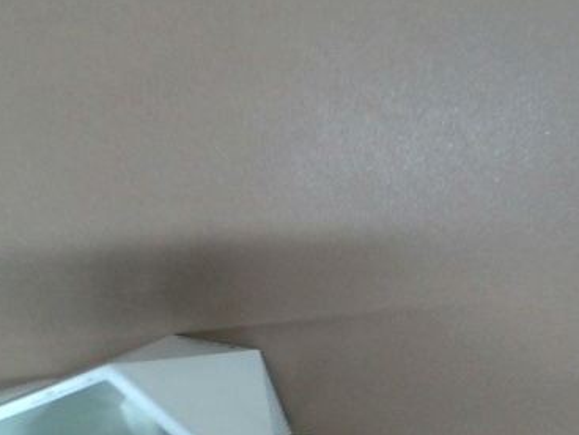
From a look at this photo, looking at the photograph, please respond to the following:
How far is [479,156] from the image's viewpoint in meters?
0.200

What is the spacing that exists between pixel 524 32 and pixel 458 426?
13.3cm

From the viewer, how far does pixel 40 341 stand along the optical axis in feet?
0.692

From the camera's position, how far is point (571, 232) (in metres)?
0.198

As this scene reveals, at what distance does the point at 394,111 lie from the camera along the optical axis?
0.202 m

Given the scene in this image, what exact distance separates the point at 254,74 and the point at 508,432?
0.486 feet

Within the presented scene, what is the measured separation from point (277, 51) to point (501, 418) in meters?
0.144

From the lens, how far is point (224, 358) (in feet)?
0.594

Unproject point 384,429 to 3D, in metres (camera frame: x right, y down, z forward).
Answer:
(0.033, 0.072, 0.203)

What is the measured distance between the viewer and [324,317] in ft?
0.670

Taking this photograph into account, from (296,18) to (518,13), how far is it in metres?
0.073

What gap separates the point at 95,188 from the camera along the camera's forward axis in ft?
0.685

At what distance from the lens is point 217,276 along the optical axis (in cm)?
20.7

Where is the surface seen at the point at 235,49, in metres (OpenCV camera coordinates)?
(-0.018, -0.055, 0.205)

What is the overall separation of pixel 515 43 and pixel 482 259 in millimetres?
72

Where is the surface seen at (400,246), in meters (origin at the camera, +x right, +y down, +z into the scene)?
(0.037, 0.010, 0.202)

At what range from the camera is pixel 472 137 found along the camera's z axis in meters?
0.200

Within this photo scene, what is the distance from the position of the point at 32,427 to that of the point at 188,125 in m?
0.104
